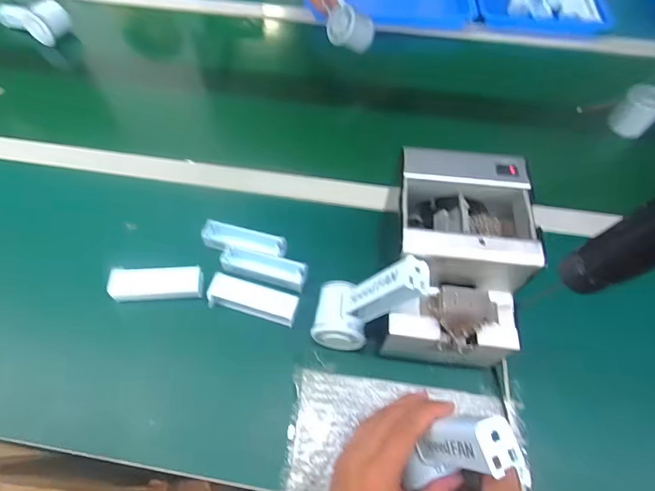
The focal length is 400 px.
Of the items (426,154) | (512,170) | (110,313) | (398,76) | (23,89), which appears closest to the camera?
(512,170)

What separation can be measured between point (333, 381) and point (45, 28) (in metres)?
0.80

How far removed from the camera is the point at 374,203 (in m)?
0.51

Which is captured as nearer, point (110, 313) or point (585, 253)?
point (585, 253)

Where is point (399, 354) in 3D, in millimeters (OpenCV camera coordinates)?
(78, 120, 444)

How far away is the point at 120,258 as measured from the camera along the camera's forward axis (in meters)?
0.52

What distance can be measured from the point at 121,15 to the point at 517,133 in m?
1.94

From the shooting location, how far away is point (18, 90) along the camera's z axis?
1809mm

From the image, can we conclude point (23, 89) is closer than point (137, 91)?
Yes

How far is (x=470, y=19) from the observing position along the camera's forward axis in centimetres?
82.5

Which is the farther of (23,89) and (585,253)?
(23,89)

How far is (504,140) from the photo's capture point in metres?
0.79

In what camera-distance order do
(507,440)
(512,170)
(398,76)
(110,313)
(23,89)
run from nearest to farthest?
(507,440) < (512,170) < (110,313) < (398,76) < (23,89)

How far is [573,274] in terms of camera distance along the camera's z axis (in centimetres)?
29.2

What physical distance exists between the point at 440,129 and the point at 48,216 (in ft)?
2.60

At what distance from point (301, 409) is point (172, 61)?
2.08m

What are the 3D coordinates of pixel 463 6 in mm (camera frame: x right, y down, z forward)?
(279, -492, 834)

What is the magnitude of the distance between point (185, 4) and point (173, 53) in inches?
47.42

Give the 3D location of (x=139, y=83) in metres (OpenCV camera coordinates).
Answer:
(-1.031, -0.884, 2.132)

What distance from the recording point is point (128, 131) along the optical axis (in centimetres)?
236.1

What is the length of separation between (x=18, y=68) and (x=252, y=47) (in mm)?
1339

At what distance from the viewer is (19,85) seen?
70.78 inches

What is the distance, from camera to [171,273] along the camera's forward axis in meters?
0.46
